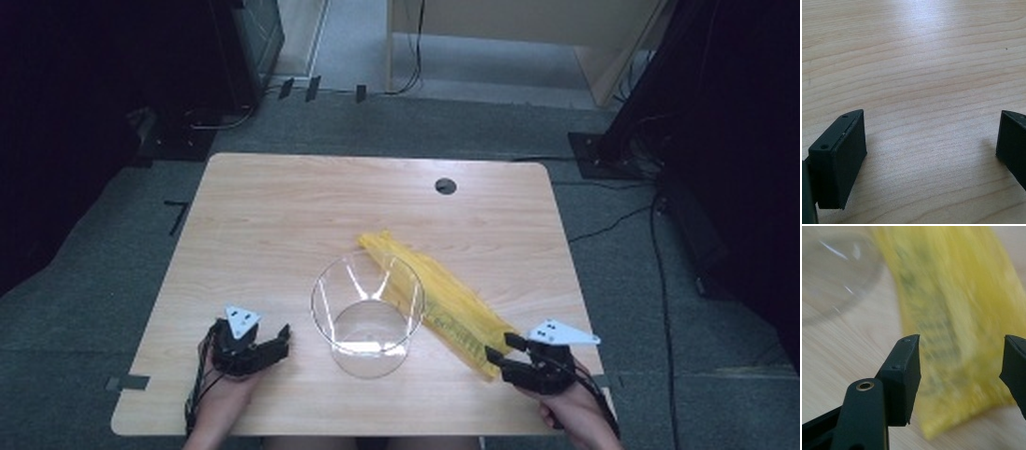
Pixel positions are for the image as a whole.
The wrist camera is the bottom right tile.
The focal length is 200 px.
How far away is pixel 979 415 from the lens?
0.429 ft

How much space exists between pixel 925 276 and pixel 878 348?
8.3 cm

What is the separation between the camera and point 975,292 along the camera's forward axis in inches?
6.71

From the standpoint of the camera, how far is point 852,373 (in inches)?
6.97

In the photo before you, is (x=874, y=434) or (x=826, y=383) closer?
(x=874, y=434)

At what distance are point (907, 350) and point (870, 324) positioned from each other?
12.0cm

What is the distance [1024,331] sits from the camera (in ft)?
0.49

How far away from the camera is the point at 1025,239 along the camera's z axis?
0.663 feet

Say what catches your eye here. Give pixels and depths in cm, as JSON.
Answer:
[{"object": "yellow bag", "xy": [958, 305], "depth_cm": 17.1}, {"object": "bowl", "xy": [808, 277], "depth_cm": 26.9}]

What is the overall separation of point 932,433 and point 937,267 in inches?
5.73

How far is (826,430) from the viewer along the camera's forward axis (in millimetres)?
68

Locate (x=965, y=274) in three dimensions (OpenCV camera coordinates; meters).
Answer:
(0.047, -0.058, 0.180)

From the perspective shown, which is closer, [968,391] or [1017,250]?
[968,391]

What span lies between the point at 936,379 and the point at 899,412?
7.3cm

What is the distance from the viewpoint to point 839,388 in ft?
0.56

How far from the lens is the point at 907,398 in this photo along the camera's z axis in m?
0.08

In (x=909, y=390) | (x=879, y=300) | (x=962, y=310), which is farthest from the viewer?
(x=879, y=300)

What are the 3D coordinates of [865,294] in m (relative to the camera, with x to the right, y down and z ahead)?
(-0.050, -0.046, 0.225)
